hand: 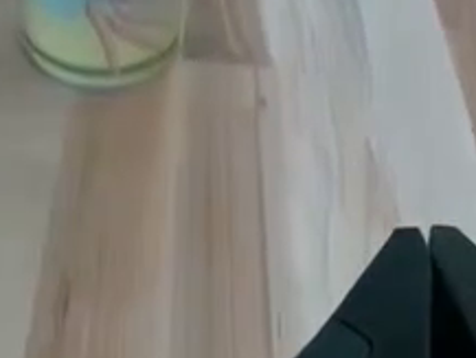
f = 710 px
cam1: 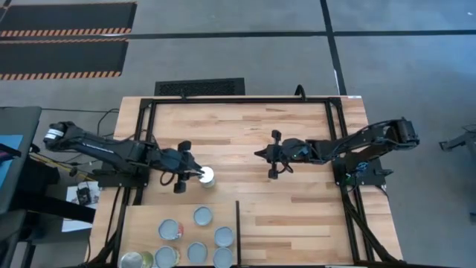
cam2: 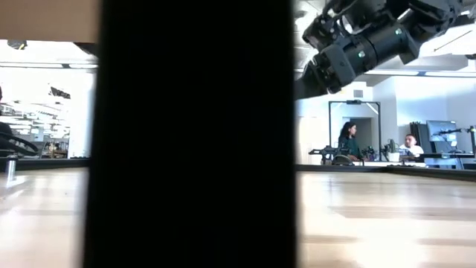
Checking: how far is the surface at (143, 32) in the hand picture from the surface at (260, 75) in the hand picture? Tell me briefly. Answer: 2.3 inches
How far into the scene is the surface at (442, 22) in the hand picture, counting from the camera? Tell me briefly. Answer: The depth is 14.5 inches.
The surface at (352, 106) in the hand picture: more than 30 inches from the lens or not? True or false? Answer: false
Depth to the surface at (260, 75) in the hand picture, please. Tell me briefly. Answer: I'd say 12.9 inches.
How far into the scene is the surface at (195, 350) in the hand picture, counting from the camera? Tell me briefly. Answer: 9.6 inches or so.
